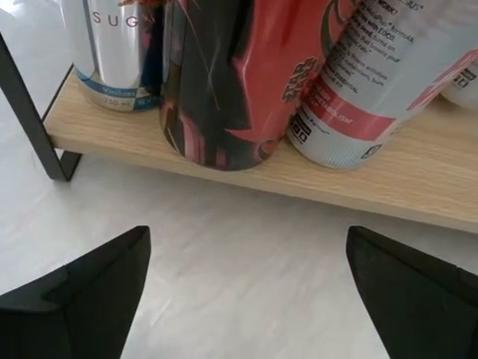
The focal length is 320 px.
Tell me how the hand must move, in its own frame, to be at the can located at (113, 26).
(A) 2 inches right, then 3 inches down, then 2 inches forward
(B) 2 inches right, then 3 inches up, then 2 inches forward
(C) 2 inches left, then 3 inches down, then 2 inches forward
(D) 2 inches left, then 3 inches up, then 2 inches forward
(D) 2 inches left, then 3 inches up, then 2 inches forward

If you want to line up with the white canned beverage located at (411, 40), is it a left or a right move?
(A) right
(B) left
(A) right

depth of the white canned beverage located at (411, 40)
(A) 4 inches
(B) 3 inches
(A) 4 inches

